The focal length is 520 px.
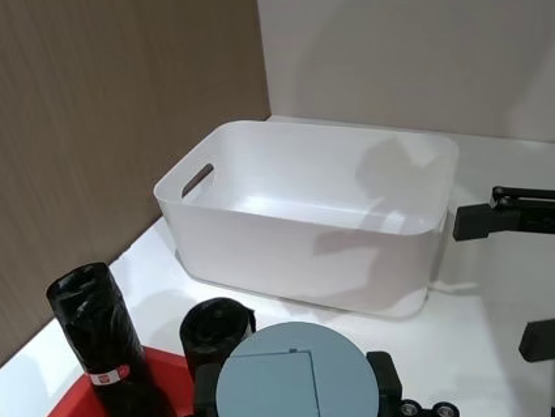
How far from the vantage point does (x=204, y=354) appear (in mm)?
297

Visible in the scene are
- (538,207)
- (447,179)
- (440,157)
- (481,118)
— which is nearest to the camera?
(538,207)

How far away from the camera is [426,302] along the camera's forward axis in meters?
0.523

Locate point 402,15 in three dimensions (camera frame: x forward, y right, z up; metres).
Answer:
(0.758, 0.185, 0.285)

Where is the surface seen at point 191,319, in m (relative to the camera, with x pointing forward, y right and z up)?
(0.319, -0.054, -0.069)

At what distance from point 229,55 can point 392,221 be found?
0.366 metres

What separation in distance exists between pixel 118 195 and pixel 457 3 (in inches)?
20.85

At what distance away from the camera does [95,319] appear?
350 mm

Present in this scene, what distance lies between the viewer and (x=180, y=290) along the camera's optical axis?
1.931ft

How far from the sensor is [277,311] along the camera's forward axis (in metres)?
0.535

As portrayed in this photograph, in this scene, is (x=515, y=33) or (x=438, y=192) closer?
(x=438, y=192)

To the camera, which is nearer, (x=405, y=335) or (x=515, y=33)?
(x=405, y=335)

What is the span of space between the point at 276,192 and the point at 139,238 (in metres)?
0.191

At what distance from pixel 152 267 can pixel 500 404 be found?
405 mm

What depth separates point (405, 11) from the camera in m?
0.754

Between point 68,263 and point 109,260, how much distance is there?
0.214 feet

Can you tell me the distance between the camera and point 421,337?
487 millimetres

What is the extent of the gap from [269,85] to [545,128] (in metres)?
0.453

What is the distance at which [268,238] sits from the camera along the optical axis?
49.3 centimetres

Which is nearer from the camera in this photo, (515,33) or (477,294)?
(477,294)

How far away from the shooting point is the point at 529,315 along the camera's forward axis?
492 mm

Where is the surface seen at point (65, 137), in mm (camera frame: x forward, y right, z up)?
(543, -224, 75)

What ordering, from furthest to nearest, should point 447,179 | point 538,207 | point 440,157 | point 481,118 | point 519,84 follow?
point 481,118
point 519,84
point 440,157
point 447,179
point 538,207
